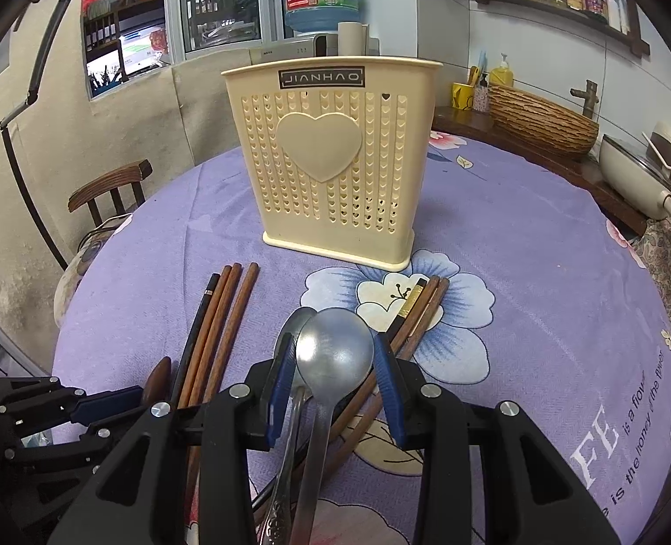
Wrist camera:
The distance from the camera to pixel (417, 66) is 10.2 cm.
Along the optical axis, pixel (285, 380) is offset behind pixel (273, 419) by 2.4 cm.
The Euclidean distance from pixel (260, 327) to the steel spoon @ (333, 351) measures 7.5 cm.
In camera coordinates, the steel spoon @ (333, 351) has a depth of 12.2 cm.
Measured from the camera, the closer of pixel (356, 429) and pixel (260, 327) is pixel (356, 429).
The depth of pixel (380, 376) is 9.9 cm.
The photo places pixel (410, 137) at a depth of 13.4 cm.
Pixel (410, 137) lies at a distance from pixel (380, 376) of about 12.4 cm.
